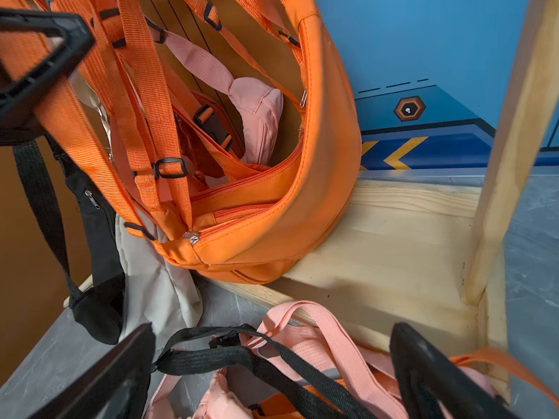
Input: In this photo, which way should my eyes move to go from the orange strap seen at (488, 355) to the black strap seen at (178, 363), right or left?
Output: left
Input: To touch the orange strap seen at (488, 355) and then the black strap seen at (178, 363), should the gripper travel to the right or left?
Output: left
